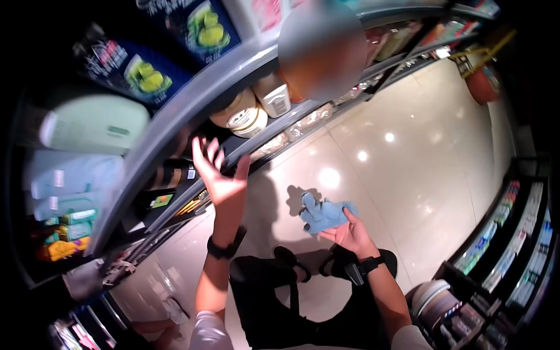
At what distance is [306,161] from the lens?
1.896 metres

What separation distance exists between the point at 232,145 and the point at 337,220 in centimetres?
36.4

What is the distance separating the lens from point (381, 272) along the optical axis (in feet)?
1.189

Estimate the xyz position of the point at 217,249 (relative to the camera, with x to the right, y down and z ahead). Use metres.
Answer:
(-0.120, 0.139, 0.307)

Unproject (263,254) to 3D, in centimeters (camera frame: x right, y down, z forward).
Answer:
(-9.7, 46.7, 99.7)

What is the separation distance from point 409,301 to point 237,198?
1.363m

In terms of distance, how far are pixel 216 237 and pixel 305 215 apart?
33.6 centimetres

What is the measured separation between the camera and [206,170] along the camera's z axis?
0.924 ft

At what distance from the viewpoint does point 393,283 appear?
334mm

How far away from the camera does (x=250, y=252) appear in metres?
0.997

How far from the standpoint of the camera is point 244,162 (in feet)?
1.010

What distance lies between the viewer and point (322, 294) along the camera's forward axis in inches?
34.21

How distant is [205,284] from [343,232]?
0.393 meters

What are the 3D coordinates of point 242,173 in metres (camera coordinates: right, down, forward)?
(-0.063, -0.004, 0.306)

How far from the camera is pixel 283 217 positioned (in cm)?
97.8

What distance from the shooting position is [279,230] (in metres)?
0.985

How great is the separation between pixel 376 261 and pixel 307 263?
659mm
